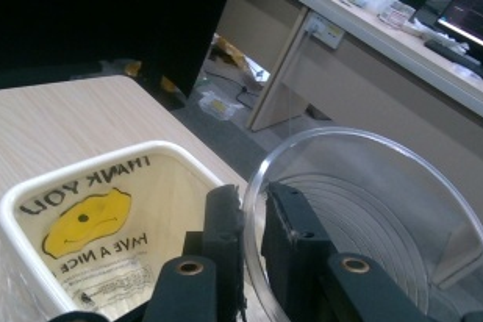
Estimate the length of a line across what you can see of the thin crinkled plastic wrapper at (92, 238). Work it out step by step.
Real size ≈ 16.9 cm
Endpoints: (1, 282), (218, 180)
Apparent size = √((218 - 1)² + (282 - 180)²) = 240 px
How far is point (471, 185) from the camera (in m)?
1.325
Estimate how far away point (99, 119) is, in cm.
51.4
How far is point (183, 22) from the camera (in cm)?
145.1
